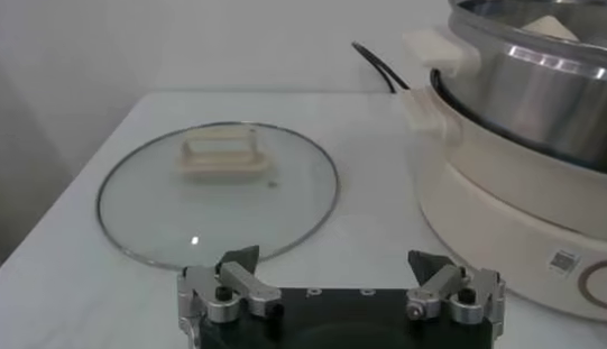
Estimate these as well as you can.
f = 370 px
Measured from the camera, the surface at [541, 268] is 28.2 centimetres away.
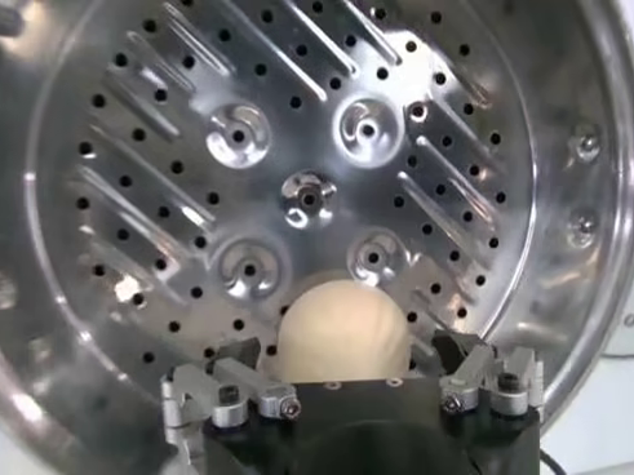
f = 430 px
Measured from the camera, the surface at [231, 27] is 22.2 centimetres away.
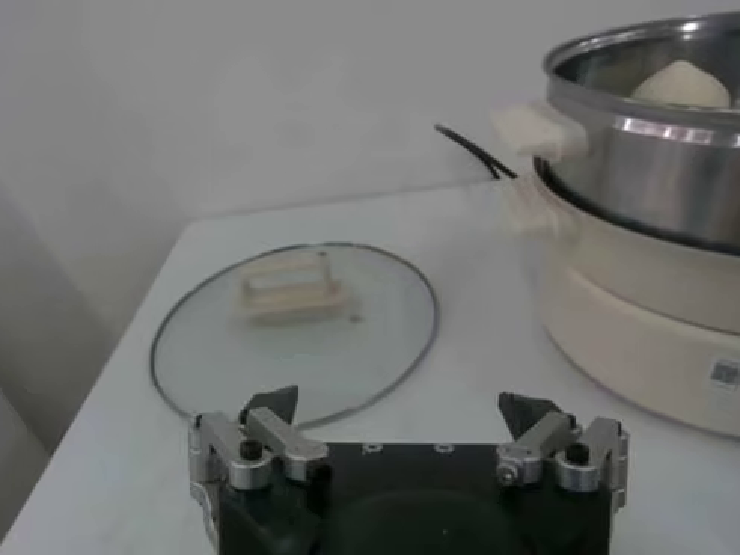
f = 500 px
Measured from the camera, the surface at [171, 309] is 51.6 centimetres away.
